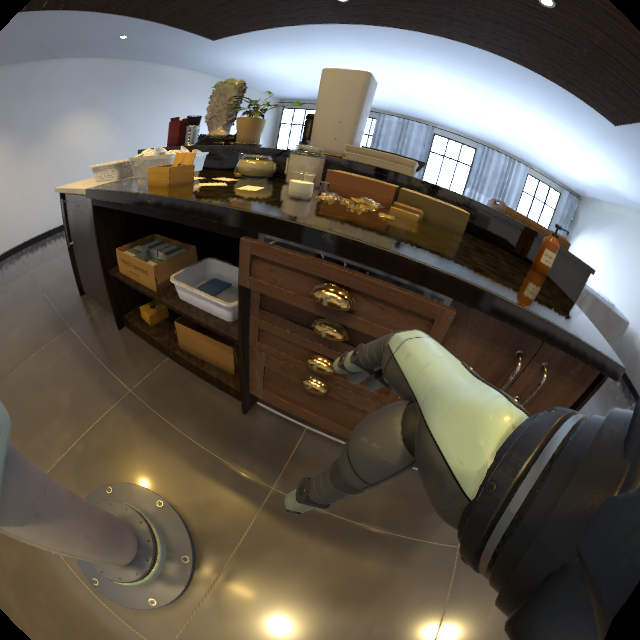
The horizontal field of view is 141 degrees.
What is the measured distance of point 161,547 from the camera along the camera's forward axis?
46.5 cm

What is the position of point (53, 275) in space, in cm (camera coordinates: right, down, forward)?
(-255.3, -42.6, 151.9)

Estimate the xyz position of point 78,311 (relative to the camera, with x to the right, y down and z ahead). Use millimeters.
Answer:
(-1714, -60, 1278)

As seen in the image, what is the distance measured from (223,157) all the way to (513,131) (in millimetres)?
5012

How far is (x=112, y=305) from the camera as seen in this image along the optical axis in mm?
1157

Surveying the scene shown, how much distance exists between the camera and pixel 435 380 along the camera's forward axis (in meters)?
0.089

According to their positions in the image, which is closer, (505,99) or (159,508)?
(159,508)

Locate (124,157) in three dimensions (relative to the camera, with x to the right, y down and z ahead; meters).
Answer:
(-3.245, -2.697, 2.838)

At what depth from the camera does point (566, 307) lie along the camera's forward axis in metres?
0.522

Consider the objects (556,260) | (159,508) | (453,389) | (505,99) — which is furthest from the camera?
(505,99)

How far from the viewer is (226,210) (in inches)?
21.43

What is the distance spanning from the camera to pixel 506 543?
0.032m

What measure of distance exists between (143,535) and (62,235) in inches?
159.66

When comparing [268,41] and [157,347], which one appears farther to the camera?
[268,41]

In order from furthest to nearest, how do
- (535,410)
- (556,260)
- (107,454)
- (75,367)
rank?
(75,367), (556,260), (107,454), (535,410)

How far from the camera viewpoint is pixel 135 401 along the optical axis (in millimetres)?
946

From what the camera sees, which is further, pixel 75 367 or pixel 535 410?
pixel 75 367

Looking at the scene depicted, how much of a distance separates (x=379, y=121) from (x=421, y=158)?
142.2 centimetres

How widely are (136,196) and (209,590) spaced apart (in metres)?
1.297

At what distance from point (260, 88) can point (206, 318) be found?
6.789 metres

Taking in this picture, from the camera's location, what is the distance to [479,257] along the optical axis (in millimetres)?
633

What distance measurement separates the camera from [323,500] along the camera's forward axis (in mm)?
115

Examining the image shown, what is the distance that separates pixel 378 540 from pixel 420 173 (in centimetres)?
692.3
